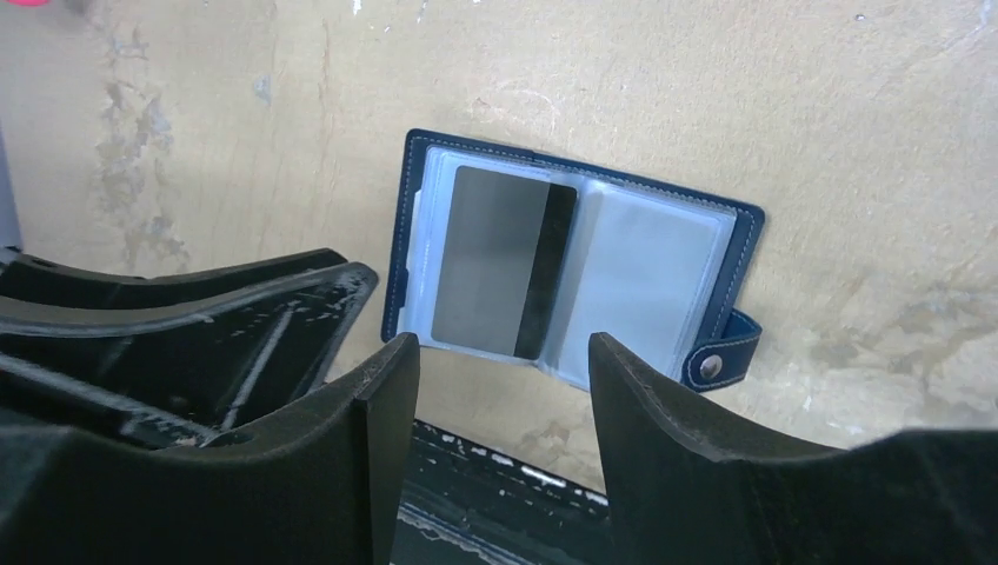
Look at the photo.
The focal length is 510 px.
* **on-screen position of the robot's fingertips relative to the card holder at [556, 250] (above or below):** below
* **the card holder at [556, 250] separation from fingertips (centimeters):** 9.1
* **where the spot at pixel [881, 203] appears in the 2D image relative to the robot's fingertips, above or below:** above
